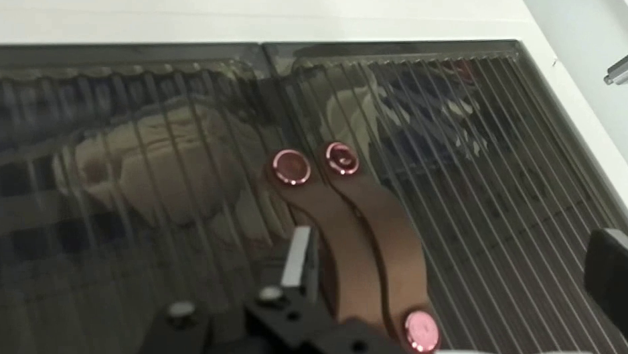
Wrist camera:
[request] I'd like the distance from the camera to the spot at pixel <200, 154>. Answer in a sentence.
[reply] The camera is separated from the spot at pixel <200, 154> by 19.9 cm.
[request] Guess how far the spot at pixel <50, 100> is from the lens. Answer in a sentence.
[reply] The spot at pixel <50, 100> lies at roughly 18.5 cm from the camera.
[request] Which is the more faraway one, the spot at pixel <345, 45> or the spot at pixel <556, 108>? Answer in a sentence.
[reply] Of the spot at pixel <345, 45> and the spot at pixel <556, 108>, the more distant from the viewpoint is the spot at pixel <556, 108>.
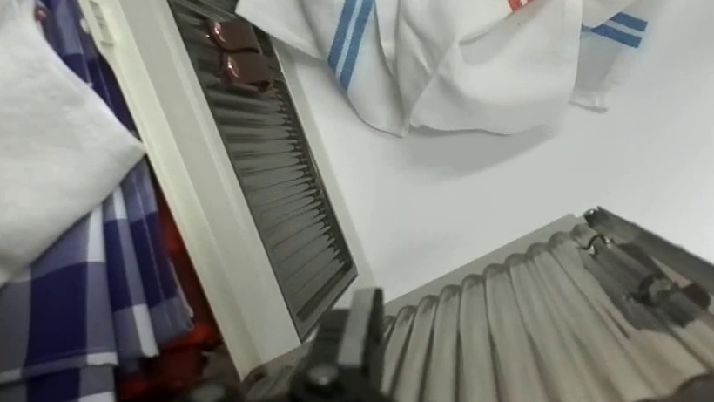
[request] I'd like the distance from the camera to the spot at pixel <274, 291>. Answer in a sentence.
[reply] The camera is separated from the spot at pixel <274, 291> by 37.1 cm.
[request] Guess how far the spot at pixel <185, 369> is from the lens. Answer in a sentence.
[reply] The spot at pixel <185, 369> lies at roughly 29.8 cm from the camera.
